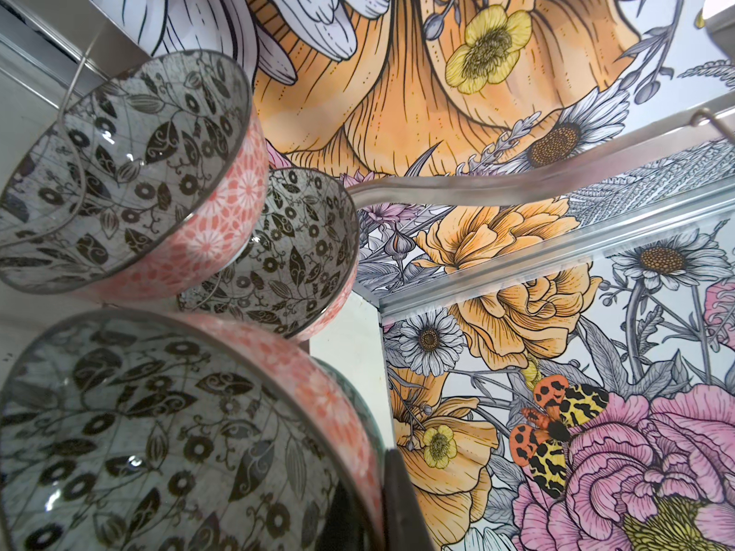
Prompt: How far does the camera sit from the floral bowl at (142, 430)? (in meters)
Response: 0.114 meters

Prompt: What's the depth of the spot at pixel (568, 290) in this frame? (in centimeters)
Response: 48.6 centimeters

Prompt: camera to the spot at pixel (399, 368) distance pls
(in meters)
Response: 0.574 meters

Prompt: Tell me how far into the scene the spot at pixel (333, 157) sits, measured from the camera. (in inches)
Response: 12.6 inches

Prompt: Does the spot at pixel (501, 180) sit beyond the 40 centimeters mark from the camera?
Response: no

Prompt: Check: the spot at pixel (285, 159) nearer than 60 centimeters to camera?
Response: yes

